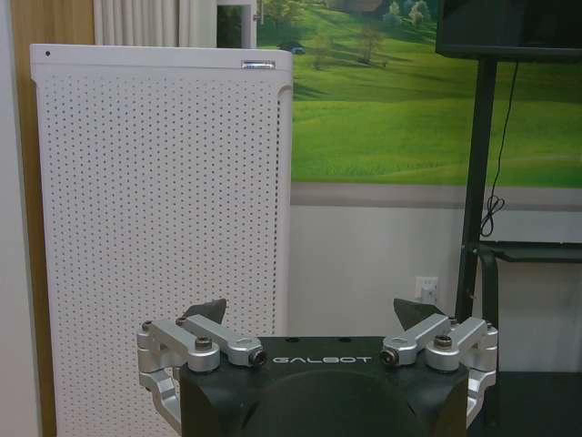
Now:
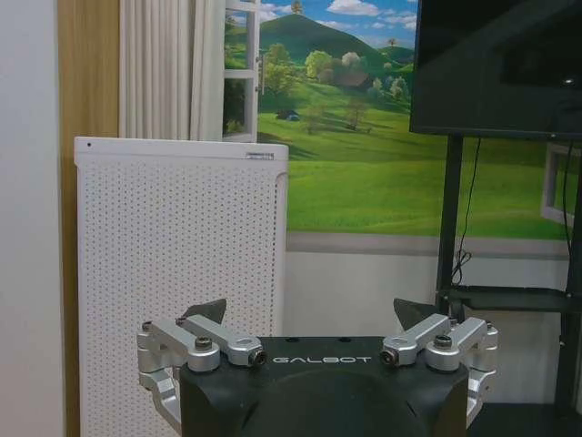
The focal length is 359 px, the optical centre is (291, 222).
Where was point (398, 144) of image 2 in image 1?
[418, 79]
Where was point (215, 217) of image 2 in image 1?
[204, 142]
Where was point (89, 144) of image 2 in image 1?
[48, 53]
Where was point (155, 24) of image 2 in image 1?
out of view
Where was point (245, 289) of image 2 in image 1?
[244, 231]
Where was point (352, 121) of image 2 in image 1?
[365, 54]
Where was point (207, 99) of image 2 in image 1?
[197, 23]
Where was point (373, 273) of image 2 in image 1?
[389, 229]
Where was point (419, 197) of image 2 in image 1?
[442, 141]
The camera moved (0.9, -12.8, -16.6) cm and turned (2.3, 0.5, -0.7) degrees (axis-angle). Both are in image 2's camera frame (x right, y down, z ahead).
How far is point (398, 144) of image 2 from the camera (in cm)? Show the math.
Same point in image 1: (418, 79)
Lens distortion: small
With the camera's turn undone = (418, 79) rotated by (-2.3, -0.5, 0.7) degrees = (414, 97)
Shift in y = 97 - 144 = -47 px
Pixels from centre = 97 - 222 = -125 px
Depth = (focal length * move down - pixels from centre * move ahead) / shift = (359 * (-12.8) - (-125) * (-16.6)) / (-47) = (-4595.2 - 2075) / (-47) = -6670.2 / (-47) = 141.9 cm
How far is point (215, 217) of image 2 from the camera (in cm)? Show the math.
Same point in image 1: (204, 142)
Lens distortion: small
With the camera's turn undone = (204, 142) rotated by (-2.3, -0.5, 0.7) degrees = (202, 156)
Shift in y = 156 - 217 = -61 px
Pixels from centre = 156 - 222 = -66 px
Depth = (focal length * move down - pixels from centre * move ahead) / shift = (359 * (-12.8) - (-66) * (-16.6)) / (-61) = (-4595.2 - 1095.6) / (-61) = -5690.8 / (-61) = 93.3 cm
